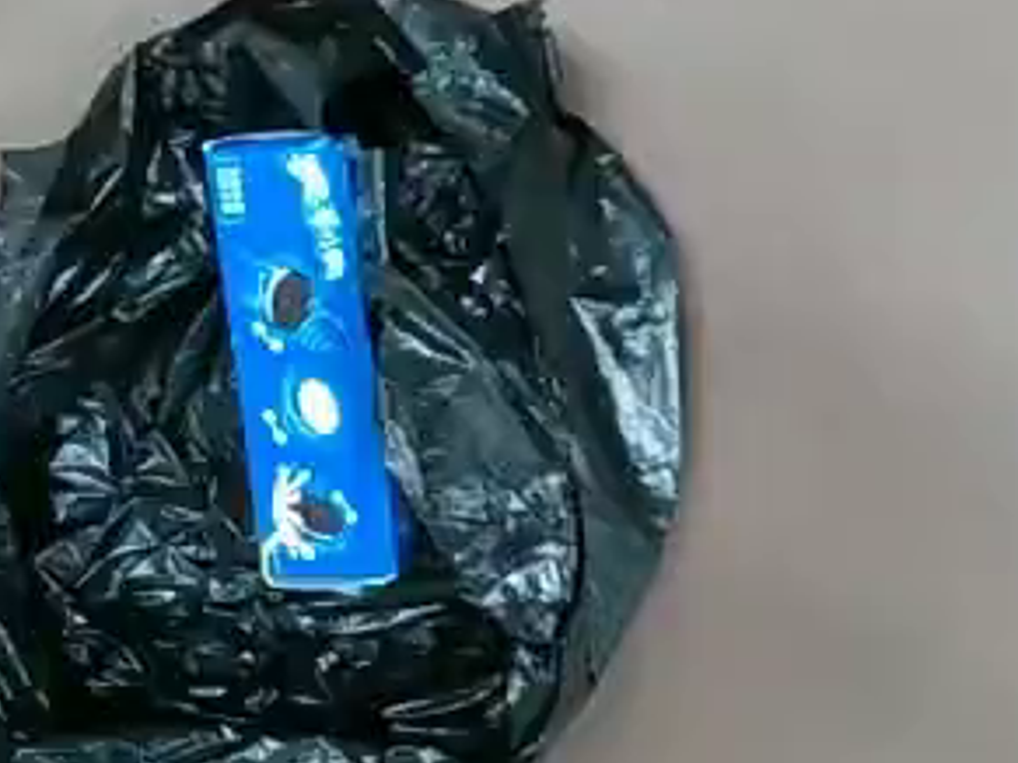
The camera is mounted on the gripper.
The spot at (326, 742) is 4 centimetres above the table.
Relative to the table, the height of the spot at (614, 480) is 5 centimetres.
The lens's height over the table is 55 centimetres.
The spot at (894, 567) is 0 centimetres above the table.
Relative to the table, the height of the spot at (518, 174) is 9 centimetres.
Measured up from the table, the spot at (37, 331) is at 4 centimetres.
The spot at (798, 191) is 0 centimetres above the table.
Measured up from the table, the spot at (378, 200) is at 11 centimetres.
